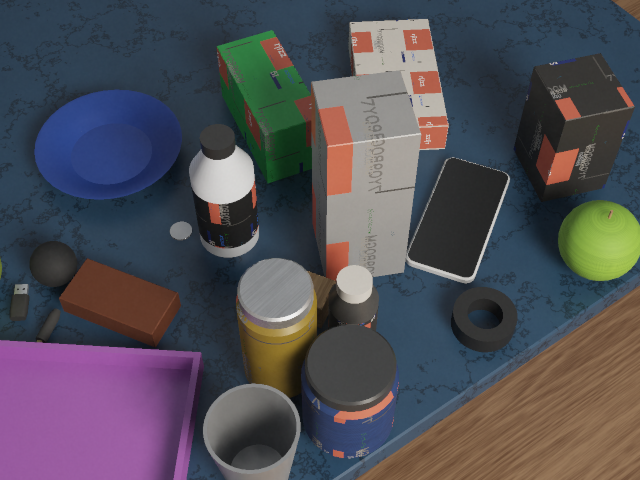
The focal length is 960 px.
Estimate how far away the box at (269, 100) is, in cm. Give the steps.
Physical span: about 15.1 cm
Opposite edges: (239, 40), (304, 170)
Span in the image = sqrt((304 - 239)^2 + (170 - 40)^2) = 145 px
Distance from the camera = focal length * physical span / span in the image = 960 * 15.1 / 145 = 100.0 cm
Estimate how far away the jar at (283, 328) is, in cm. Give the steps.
Physical span: about 6.1 cm
Opposite edges: (239, 328), (316, 328)
Span in the image = 316 - 239 = 77 px
Distance from the camera = focal length * physical span / span in the image = 960 * 6.1 / 77 = 76.1 cm
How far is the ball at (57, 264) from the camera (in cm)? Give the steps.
Physical span: about 4.1 cm
Opposite edges: (29, 264), (76, 264)
Span in the image = 76 - 29 = 47 px
Distance from the camera = focal length * physical span / span in the image = 960 * 4.1 / 47 = 83.7 cm
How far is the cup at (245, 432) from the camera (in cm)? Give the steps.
Physical span: about 7.2 cm
Opposite edges: (203, 432), (299, 432)
Span in the image = 299 - 203 = 96 px
Distance from the camera = focal length * physical span / span in the image = 960 * 7.2 / 96 = 72.0 cm
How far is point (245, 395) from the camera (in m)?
0.746
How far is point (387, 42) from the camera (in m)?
1.037
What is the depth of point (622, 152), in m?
0.994
